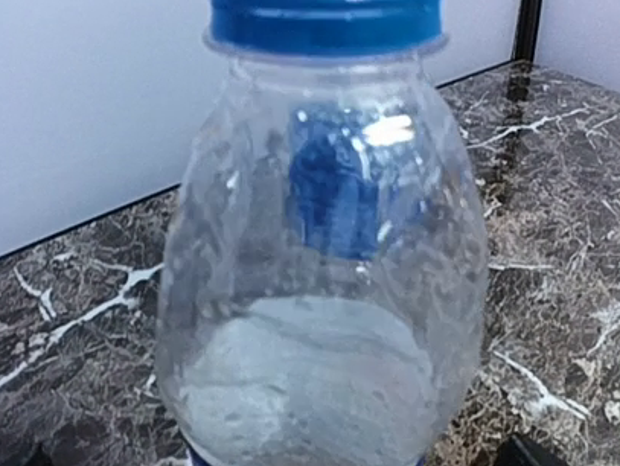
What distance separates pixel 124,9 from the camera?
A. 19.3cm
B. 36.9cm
B. 36.9cm
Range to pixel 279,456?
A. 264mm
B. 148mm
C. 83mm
C. 83mm
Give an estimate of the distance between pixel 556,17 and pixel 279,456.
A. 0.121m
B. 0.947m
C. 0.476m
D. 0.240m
B. 0.947m
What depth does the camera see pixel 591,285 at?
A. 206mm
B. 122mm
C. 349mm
C. 349mm
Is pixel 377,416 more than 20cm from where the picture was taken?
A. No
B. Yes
A. No
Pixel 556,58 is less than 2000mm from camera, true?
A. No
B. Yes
B. Yes
